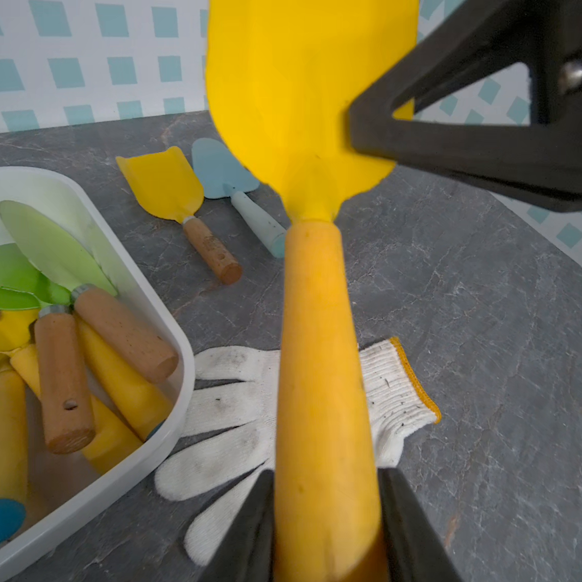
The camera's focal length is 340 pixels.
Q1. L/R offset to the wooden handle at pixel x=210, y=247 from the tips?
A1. left: 10 cm

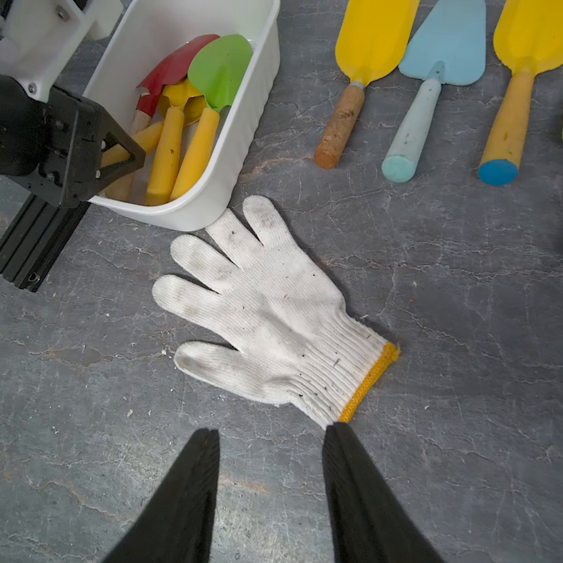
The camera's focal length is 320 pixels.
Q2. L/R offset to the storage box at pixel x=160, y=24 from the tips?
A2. left: 13 cm

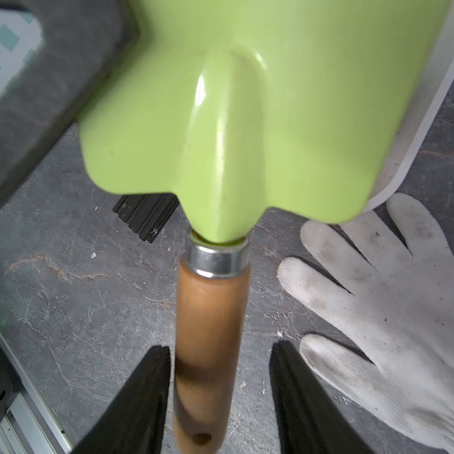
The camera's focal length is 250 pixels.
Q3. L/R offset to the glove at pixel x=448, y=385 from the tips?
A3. right: 16 cm

